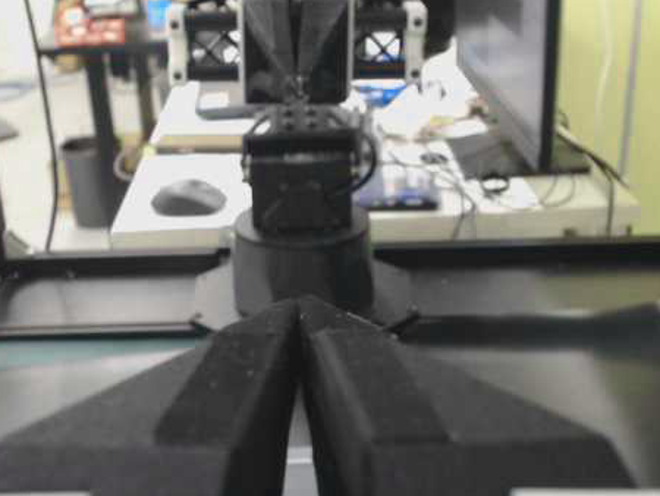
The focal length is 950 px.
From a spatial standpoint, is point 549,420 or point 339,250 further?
point 339,250

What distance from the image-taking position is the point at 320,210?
673mm

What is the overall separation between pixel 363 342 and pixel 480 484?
4.4cm

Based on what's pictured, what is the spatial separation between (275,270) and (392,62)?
0.584ft

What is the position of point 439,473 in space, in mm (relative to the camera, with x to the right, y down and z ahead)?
(9, 19, 81)

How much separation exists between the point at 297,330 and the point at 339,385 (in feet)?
0.12

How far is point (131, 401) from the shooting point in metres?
0.10

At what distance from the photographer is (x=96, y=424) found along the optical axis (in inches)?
3.52

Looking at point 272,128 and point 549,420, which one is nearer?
point 549,420

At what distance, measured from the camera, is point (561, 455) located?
82mm

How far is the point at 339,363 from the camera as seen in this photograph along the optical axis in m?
0.11

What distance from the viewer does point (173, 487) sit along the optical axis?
7.9 cm

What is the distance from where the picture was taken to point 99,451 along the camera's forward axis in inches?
3.26

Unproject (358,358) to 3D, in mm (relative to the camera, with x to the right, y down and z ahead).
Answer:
(3, 13, 114)

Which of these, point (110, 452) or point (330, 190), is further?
point (330, 190)

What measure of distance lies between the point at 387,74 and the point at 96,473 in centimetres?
53.4

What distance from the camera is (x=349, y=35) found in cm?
55.6

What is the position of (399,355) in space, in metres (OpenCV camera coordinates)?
(0.008, 0.013, 0.115)

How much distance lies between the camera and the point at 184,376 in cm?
10.7

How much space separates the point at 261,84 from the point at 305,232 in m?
0.15
